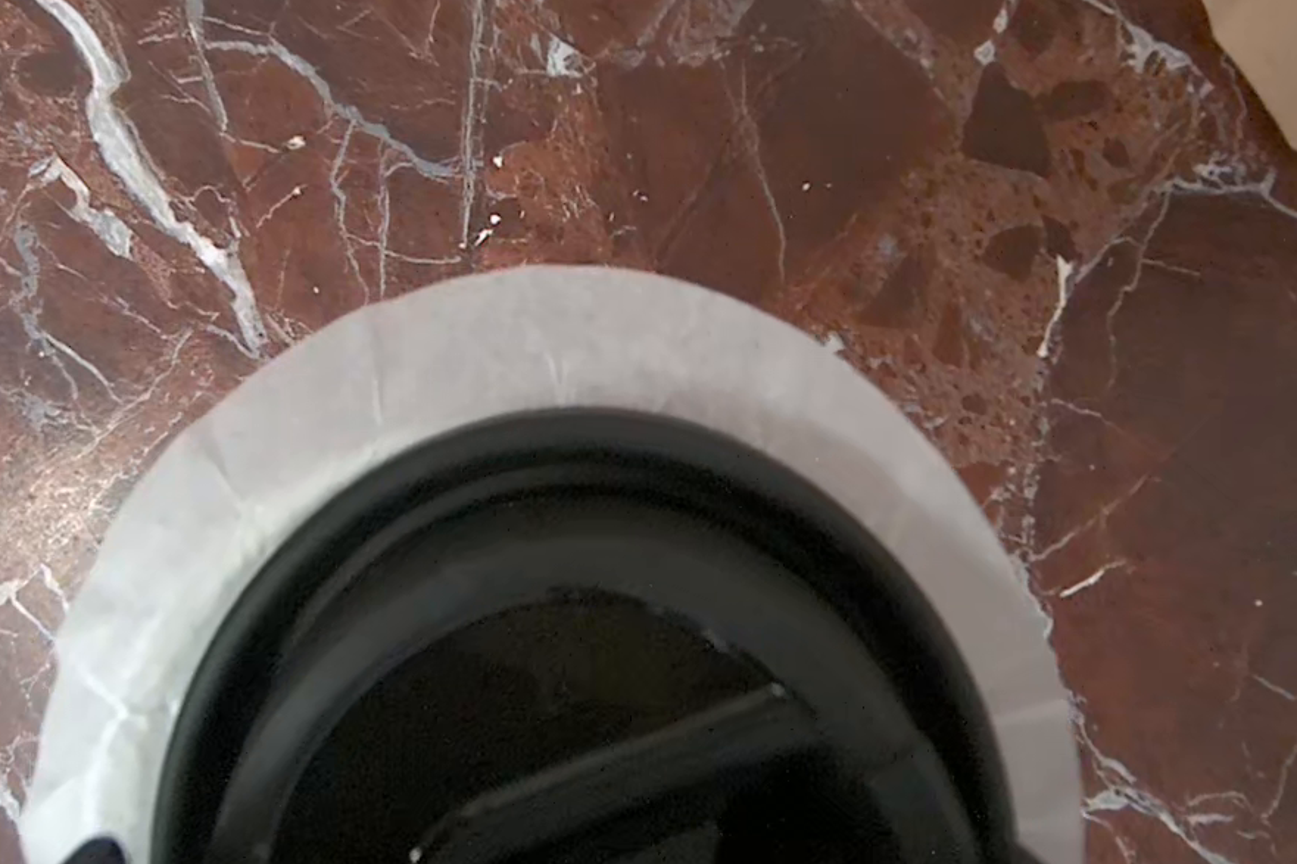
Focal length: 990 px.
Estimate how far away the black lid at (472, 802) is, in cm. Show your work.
Physical span ≈ 8.2 cm
Endpoints: (163, 806), (999, 796)
Apparent span = √((999 - 163)² + (806 - 796)²) = 836 px
Depth = focal length × physical span / apparent span = 990 × 8.2 / 836 = 9.7 cm
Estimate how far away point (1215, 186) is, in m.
0.281
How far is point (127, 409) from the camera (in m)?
0.283
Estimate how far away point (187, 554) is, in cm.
11.2
